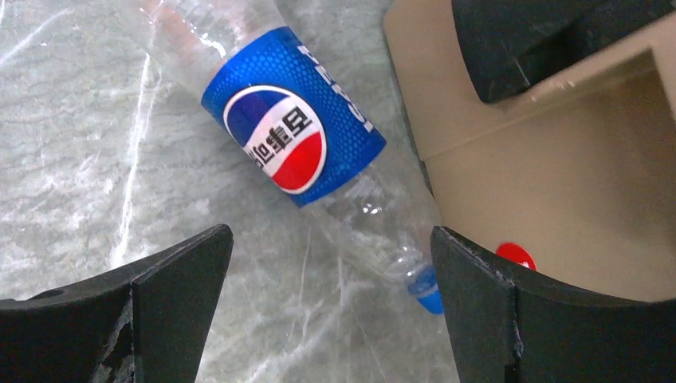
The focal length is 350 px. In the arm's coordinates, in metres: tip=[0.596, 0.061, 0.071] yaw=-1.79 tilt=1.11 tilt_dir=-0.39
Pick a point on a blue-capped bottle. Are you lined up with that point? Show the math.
Blue-capped bottle: at (224, 44)
Spot straight below the gripper: (303, 241)
Gap right in the image ≈ -0.050 m
Gap up in the image ≈ 0.084 m
Image right, in the arm's axes = (cos(yaw), sin(yaw)) = (cos(-1.79), sin(-1.79)) = (-0.217, -0.976)
Image up, in the arm's axes = (-sin(yaw), cos(yaw)) = (0.976, -0.217)
Move = gap right · image right + gap up · image up = -0.050 · (-0.217, -0.976) + 0.084 · (0.976, -0.217) = (0.093, 0.031) m
Goal = tip + move = (0.596, 0.061) + (0.093, 0.031) = (0.689, 0.092) m
Distance to move = √(0.093² + 0.031²) = 0.098 m
Lined up (within 0.02 m)? 0.098 ≥ 0.02, so no
